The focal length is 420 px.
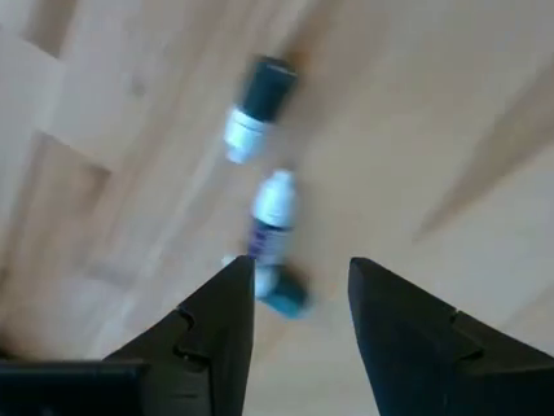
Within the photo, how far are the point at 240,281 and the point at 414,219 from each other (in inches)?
5.56

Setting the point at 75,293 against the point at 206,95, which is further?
the point at 75,293

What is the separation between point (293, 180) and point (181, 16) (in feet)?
0.291

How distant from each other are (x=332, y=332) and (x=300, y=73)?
14.8 cm

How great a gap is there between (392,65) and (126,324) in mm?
216

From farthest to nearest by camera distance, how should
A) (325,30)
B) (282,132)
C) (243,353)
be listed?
(282,132), (325,30), (243,353)

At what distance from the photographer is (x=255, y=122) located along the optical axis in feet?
0.590

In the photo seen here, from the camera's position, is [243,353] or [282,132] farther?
[282,132]

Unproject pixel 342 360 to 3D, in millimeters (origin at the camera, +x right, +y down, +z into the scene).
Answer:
(40, 93, 256)

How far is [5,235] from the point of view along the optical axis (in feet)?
0.804

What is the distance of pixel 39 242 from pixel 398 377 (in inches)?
9.19

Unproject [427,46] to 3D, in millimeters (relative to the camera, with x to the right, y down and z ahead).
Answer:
(62, -66, 172)

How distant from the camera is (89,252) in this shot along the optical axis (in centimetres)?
24.3

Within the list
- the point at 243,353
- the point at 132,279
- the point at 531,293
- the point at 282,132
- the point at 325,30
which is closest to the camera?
the point at 243,353

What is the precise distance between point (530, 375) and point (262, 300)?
0.596 ft

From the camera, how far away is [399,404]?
0.077 meters

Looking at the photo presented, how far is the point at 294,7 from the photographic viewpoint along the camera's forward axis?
0.563ft

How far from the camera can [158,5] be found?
0.177m

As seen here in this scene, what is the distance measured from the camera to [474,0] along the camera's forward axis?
0.162 meters

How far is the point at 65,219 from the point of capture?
9.23 inches

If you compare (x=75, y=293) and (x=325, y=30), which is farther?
(x=75, y=293)

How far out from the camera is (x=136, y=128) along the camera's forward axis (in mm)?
205

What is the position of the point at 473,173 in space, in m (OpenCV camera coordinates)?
(0.090, -0.016, 0.193)
